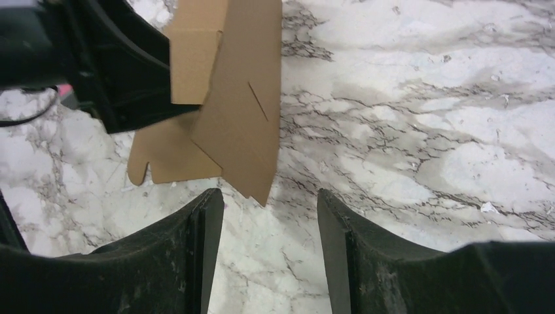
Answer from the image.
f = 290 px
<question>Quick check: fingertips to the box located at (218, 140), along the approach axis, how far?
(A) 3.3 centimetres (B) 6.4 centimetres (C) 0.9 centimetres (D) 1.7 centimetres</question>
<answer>A</answer>
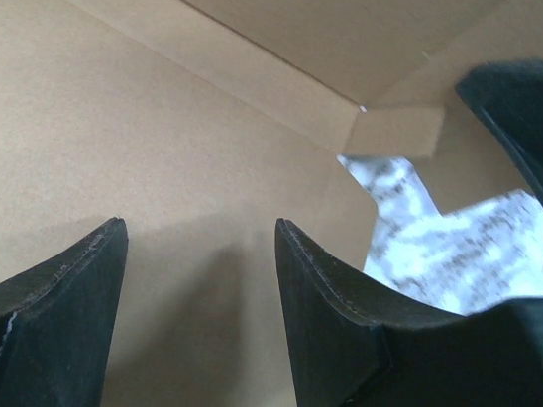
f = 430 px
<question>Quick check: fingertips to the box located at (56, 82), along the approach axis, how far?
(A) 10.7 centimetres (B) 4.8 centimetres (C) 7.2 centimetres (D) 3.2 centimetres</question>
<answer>B</answer>
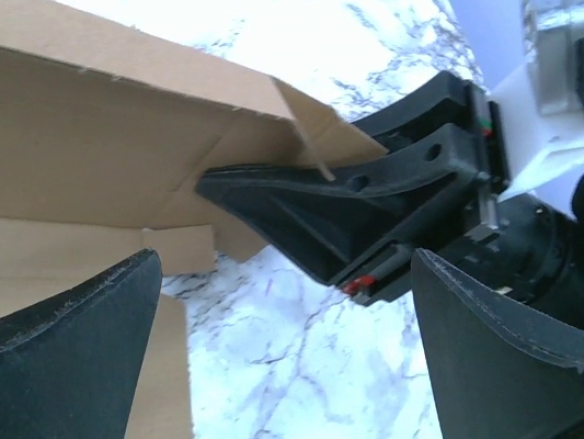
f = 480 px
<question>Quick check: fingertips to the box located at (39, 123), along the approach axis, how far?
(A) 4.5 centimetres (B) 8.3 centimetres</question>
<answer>A</answer>
